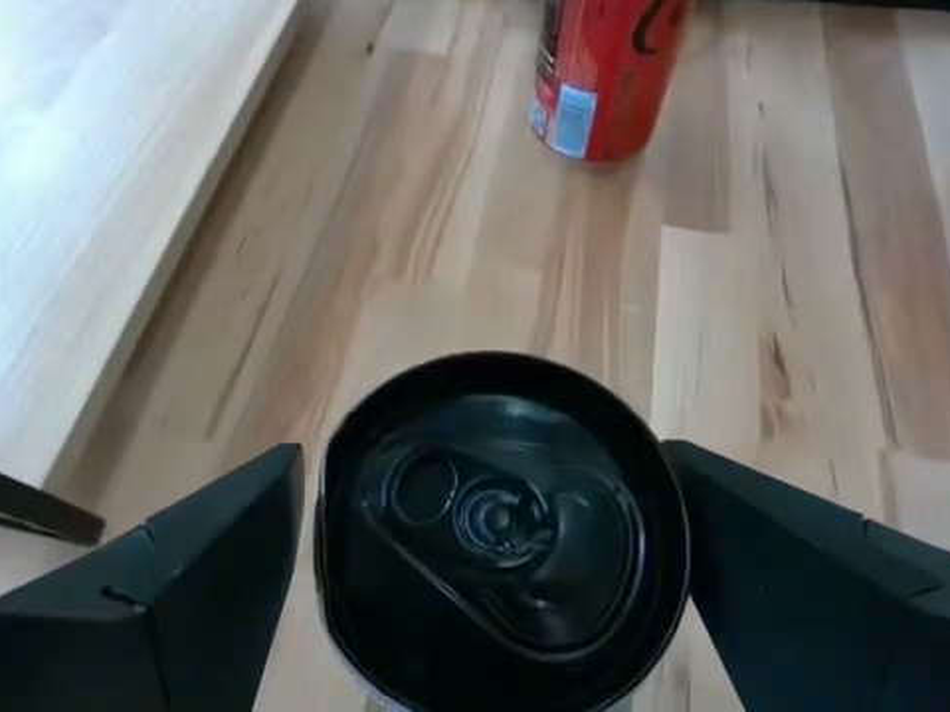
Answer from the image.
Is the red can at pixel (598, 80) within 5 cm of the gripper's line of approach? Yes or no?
No.
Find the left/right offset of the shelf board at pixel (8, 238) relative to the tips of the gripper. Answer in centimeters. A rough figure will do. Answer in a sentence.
The TCP must translate sideways to align with the shelf board at pixel (8, 238), by 19 cm left.
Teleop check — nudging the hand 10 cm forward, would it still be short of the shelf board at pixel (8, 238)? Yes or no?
Yes.
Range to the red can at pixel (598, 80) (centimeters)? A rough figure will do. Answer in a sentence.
From the viewpoint of this photo, the red can at pixel (598, 80) is 28 cm away.
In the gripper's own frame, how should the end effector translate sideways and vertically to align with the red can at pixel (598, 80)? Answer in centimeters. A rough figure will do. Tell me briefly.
Move 6 cm right and 8 cm up.
